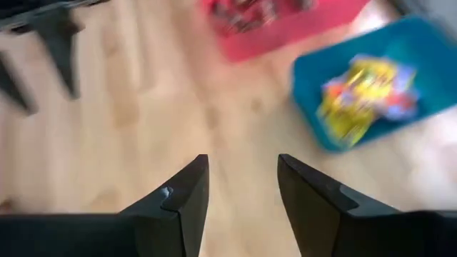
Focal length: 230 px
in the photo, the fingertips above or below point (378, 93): below
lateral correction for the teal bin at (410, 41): right: 23.0 cm
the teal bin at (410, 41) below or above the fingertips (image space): above
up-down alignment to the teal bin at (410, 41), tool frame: up: 5.5 cm
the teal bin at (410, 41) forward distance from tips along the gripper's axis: 22.9 cm
